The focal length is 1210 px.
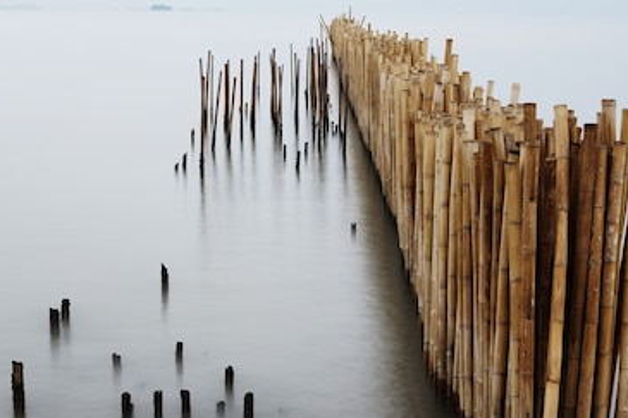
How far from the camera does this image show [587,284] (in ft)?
18.1

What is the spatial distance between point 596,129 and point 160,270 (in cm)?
627

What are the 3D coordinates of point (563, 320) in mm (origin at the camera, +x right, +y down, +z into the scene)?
(1141, 511, 5519)

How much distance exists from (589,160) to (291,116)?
19949 millimetres

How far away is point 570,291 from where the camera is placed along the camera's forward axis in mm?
5617

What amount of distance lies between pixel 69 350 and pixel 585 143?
14.7 ft

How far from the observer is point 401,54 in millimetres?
16227

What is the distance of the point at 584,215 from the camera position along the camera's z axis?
550 cm

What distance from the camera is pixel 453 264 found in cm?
668

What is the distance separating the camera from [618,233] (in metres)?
5.52

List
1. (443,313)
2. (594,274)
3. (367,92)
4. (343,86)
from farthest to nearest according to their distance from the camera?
(343,86) > (367,92) > (443,313) > (594,274)

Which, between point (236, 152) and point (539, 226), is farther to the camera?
point (236, 152)

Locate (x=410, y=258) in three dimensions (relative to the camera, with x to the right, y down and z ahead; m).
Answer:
(0.80, 0.41, 10.02)

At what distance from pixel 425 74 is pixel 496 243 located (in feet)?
15.6

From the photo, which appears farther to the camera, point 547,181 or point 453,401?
point 453,401

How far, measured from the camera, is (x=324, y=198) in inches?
590

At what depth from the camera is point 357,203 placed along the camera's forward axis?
14.5 m

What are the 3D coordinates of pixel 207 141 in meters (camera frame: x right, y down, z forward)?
(-1.76, -1.11, 19.98)

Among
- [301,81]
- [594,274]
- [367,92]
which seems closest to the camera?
[594,274]

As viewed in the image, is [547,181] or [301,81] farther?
[301,81]

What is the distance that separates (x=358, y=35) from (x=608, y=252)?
16.8 metres

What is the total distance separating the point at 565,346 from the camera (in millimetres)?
5662

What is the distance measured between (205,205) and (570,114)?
9.17 meters
